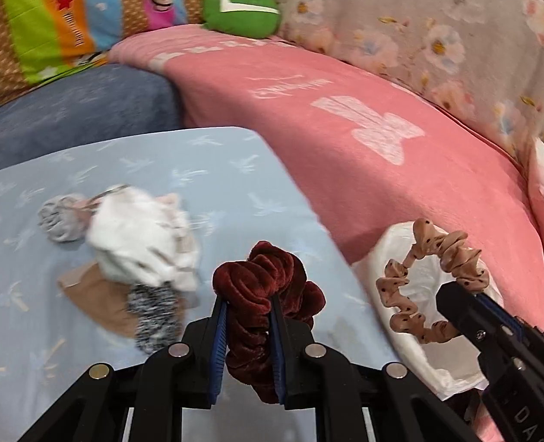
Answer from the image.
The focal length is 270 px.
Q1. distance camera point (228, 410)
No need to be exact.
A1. approx. 0.18 metres

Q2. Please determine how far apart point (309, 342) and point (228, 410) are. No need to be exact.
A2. approx. 0.15 metres

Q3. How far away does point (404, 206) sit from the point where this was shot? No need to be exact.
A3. approx. 0.39 metres

